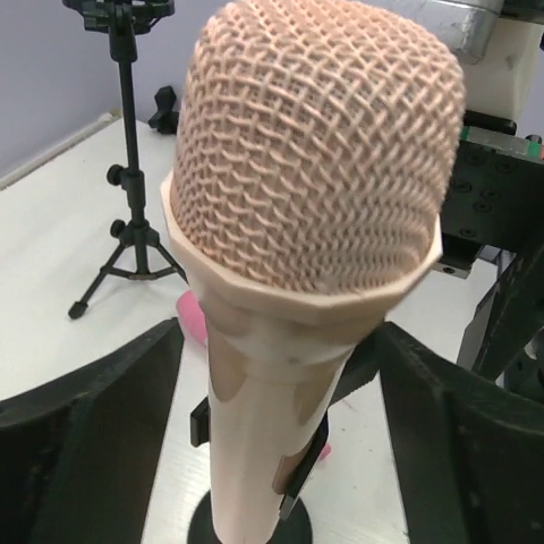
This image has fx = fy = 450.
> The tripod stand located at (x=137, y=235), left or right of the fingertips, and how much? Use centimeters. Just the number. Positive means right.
-17.0
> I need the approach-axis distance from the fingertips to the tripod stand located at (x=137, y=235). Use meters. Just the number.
0.269
